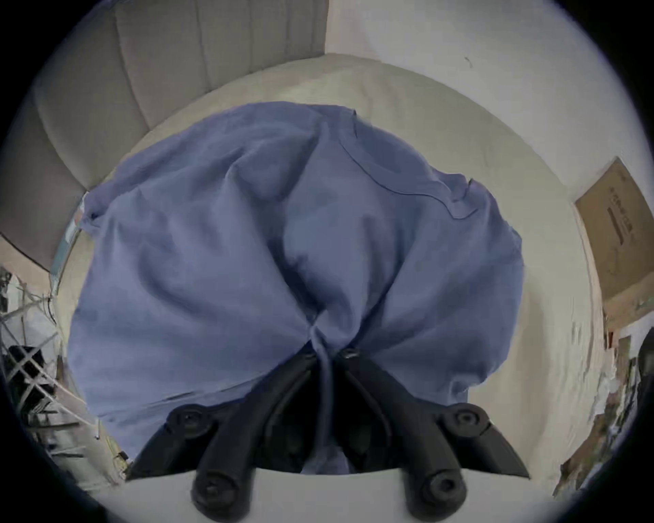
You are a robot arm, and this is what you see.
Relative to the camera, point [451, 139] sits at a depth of 21.0 centimeters.
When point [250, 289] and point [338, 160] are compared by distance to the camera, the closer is point [250, 289].
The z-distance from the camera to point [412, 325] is 11.3 centimeters.
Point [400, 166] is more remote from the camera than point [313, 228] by 3.7 centimeters.
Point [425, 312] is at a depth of 11.5 centimeters.
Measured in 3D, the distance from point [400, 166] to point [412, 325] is 13.7 centimeters.
